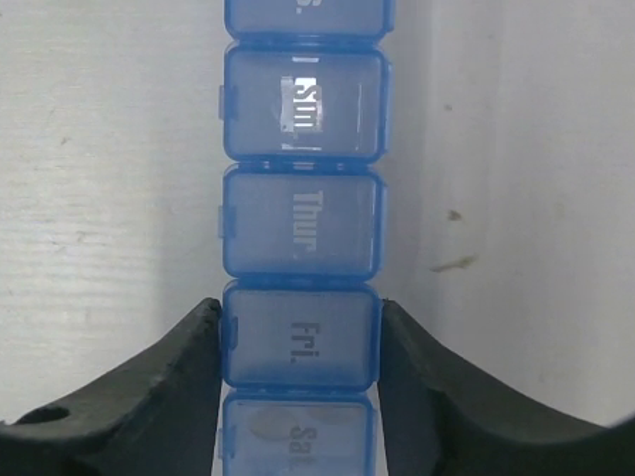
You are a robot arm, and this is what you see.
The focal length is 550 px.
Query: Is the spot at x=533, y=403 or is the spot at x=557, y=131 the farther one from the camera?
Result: The spot at x=557, y=131.
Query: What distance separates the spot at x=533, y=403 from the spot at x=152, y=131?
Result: 0.140 metres.
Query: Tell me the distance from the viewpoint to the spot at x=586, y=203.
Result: 0.188 metres.
